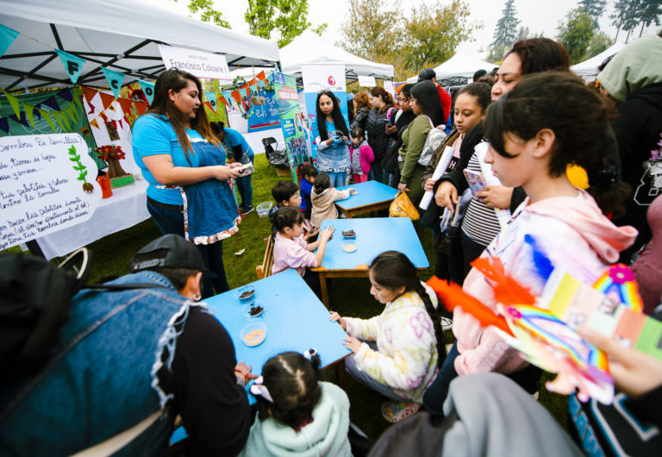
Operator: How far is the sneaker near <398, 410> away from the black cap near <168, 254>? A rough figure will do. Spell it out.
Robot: One hundred twenty-nine centimetres.
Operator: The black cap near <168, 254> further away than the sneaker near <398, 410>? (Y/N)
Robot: N.
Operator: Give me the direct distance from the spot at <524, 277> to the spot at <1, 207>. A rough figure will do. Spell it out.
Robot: Two hundred thirty-eight centimetres.
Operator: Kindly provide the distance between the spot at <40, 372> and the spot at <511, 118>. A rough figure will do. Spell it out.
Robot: One hundred twenty-eight centimetres.
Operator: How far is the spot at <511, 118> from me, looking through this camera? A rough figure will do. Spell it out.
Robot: Eighty-seven centimetres.
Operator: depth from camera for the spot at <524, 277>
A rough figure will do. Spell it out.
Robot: Eighty-two centimetres.
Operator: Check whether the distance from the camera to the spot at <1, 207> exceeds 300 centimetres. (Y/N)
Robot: N.
